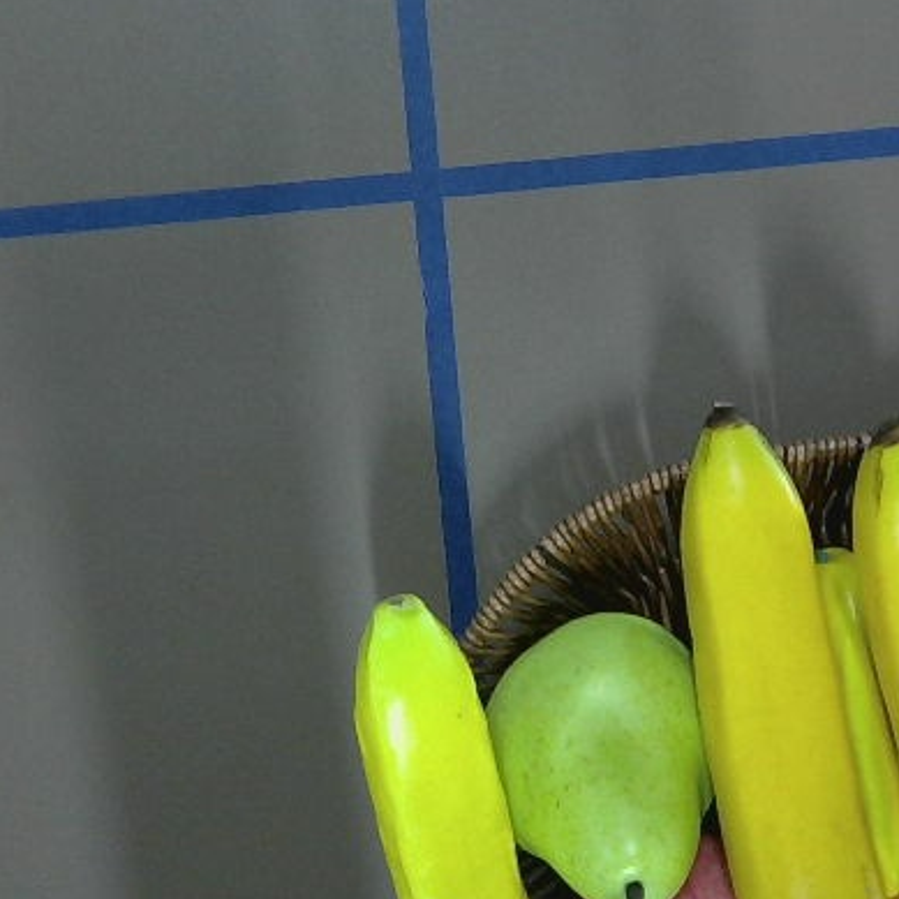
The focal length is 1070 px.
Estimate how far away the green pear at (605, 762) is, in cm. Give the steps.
Physical size: about 5.7 cm
Endpoints: (501, 779), (702, 748)
Size in the image = sqrt((702 - 501)^2 + (779 - 748)^2) = 203 px
Distance = focal length * physical size / size in the image = 1070 * 5.7 / 203 = 30.0 cm
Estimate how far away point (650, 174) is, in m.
0.368
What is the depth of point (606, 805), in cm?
28.2
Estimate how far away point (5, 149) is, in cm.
36.6
